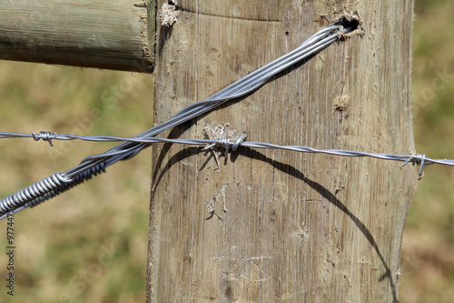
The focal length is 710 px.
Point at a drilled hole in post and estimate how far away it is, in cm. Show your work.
Location: (350, 24)
Endpoints: (342, 14), (361, 35)
Size in the image = sqrt((361 - 342)**2 + (35 - 14)**2) = 28 px
Actual size ~ 1.9 cm
Distance = focal length * actual size / size in the image = 710 * 1.9 / 28 = 48.2 cm
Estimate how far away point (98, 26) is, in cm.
51.8
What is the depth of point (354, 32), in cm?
46.5
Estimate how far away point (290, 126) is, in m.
0.471
